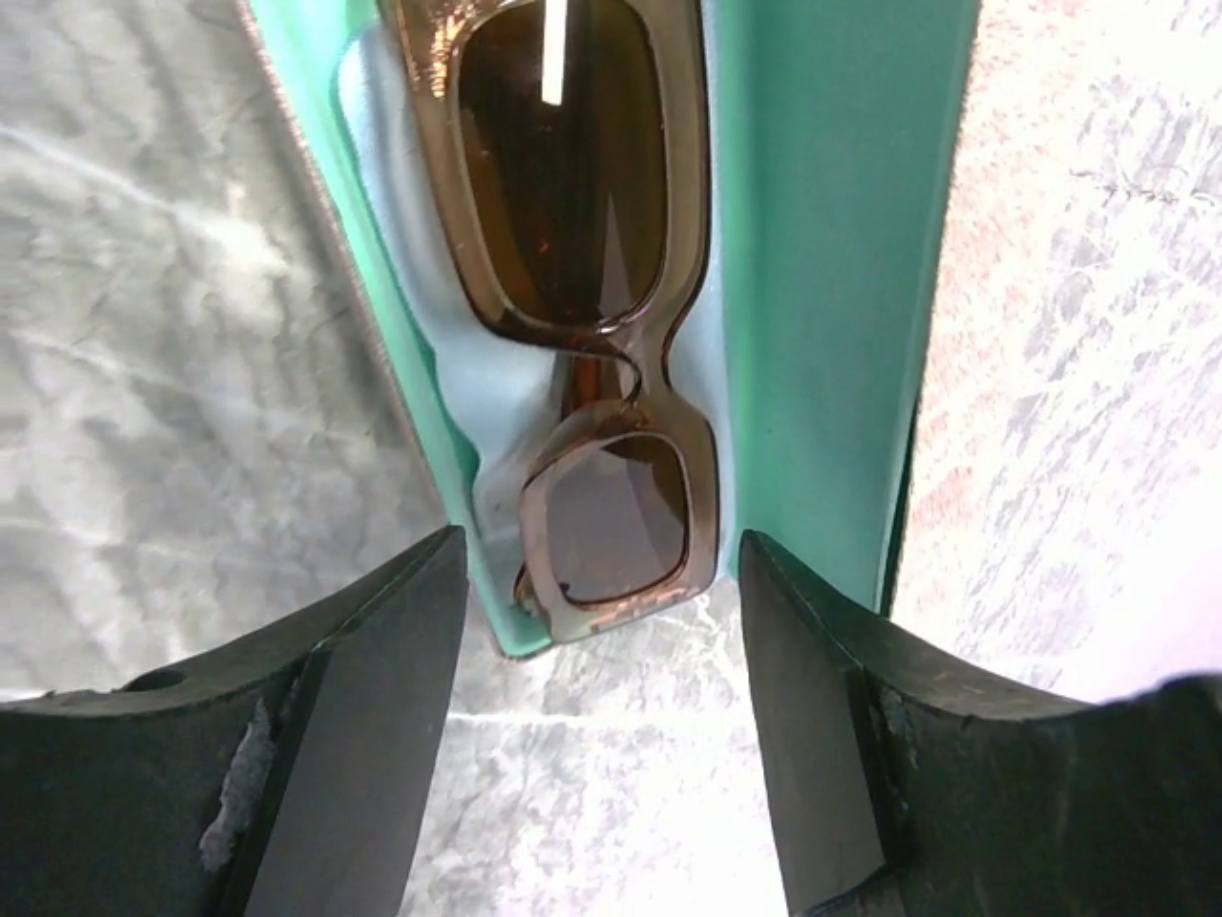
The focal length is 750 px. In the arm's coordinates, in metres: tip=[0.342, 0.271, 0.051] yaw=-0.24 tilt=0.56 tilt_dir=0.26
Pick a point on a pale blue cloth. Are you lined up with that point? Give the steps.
Pale blue cloth: at (468, 411)
Going straight down, the gripper lands at: (575, 516)
Error right in the image ≈ -0.016 m
Error up in the image ≈ 0.025 m
Image right, in the arm's axes = (cos(yaw), sin(yaw)) = (cos(-0.24), sin(-0.24)) = (0.971, -0.238)
Image up, in the arm's axes = (-sin(yaw), cos(yaw)) = (0.238, 0.971)
Move = error right × image right + error up × image up = -0.016 × (0.971, -0.238) + 0.025 × (0.238, 0.971) = (-0.010, 0.028) m
Target = tip + move = (0.342, 0.271) + (-0.010, 0.028) = (0.332, 0.299) m
Distance to move = √((-0.010)² + 0.028²) = 0.030 m
Lined up (within 0.02 m)? 0.030 ≥ 0.02, so no
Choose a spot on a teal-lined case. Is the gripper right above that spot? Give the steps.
Teal-lined case: at (823, 285)
Going straight down, the gripper lands at: (575, 516)
Error right in the image ≈ 0.030 m
Error up in the image ≈ 0.056 m
Image right, in the arm's axes = (cos(yaw), sin(yaw)) = (cos(-0.24), sin(-0.24)) = (0.971, -0.238)
Image up, in the arm's axes = (-sin(yaw), cos(yaw)) = (0.238, 0.971)
Move = error right × image right + error up × image up = 0.030 × (0.971, -0.238) + 0.056 × (0.238, 0.971) = (0.042, 0.047) m
Target = tip + move = (0.342, 0.271) + (0.042, 0.047) = (0.384, 0.318) m
Distance to move = √(0.042² + 0.047²) = 0.063 m
Lined up (within 0.02 m)? 0.063 ≥ 0.02, so no
